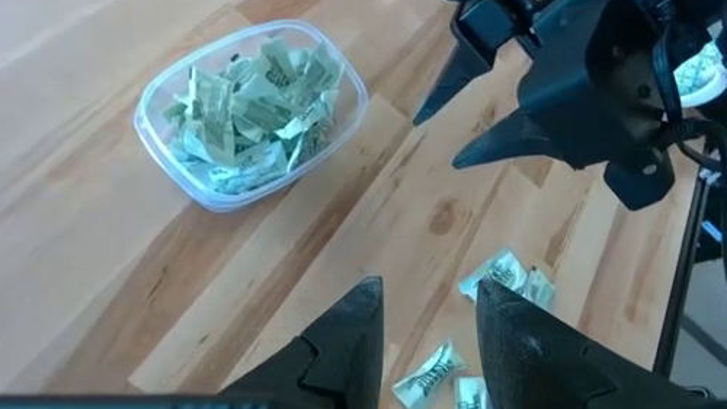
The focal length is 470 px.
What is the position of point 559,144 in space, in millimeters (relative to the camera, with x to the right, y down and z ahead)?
(80, -24, 189)

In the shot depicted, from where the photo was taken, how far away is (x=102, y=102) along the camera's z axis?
0.316 meters

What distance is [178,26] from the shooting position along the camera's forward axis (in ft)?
1.167

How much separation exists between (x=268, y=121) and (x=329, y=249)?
0.320ft

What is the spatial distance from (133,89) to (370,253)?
0.646ft

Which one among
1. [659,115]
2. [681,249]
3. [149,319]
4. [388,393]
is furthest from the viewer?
[681,249]

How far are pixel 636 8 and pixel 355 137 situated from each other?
0.744 ft

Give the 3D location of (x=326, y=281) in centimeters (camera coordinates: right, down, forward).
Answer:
(-2.5, 5.4, 33.0)

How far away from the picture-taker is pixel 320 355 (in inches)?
2.72

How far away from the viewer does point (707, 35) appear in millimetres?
189

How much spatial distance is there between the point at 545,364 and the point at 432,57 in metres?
0.410

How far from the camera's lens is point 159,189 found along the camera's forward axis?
0.310 metres

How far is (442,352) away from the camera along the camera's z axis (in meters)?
0.341

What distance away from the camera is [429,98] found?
27.0cm

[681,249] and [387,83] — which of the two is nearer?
[387,83]

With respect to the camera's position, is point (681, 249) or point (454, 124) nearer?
point (454, 124)

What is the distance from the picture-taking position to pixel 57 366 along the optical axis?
25.8 cm

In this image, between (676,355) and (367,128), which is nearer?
(367,128)

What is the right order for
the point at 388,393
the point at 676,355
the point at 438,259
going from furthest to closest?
the point at 676,355
the point at 438,259
the point at 388,393

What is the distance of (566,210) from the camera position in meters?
0.445

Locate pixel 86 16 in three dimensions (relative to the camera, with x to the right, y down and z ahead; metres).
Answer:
(-0.186, -0.126, 0.332)

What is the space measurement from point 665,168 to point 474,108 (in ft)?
0.751

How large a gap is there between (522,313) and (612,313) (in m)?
0.402
